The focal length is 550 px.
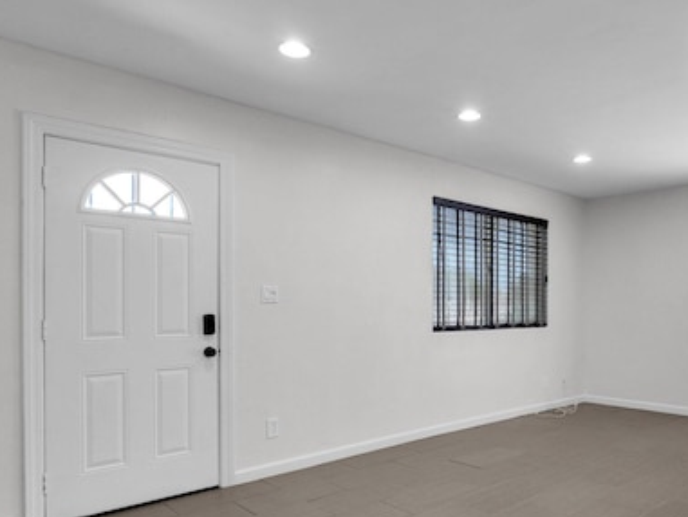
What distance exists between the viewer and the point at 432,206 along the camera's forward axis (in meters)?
5.09

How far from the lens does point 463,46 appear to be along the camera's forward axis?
295 cm

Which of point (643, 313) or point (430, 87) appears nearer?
point (430, 87)

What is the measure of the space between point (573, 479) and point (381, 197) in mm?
2687

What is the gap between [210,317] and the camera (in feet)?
12.4

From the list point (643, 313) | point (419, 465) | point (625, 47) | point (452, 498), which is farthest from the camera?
point (643, 313)

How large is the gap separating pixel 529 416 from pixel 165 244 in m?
4.06

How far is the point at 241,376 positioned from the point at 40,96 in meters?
1.96

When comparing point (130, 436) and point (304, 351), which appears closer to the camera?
point (130, 436)

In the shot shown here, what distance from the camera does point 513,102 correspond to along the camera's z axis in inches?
144

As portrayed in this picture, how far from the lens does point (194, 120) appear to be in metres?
3.84

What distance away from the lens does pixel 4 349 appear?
3.15m

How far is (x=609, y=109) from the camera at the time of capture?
365 cm

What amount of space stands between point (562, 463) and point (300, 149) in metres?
3.11

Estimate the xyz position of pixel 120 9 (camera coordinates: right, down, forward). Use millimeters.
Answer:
(-1000, -1135, 2880)

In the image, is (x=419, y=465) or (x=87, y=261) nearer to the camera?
(x=87, y=261)

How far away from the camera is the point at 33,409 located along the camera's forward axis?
318 centimetres

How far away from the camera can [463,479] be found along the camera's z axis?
3.66 m

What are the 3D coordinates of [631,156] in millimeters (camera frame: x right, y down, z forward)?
(2590, -928, 4693)

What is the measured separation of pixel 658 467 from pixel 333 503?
245 cm

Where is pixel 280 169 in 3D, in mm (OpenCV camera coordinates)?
(-422, -632, 4182)

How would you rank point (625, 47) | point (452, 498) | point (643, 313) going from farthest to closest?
point (643, 313)
point (452, 498)
point (625, 47)

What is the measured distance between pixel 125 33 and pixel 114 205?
0.95 m
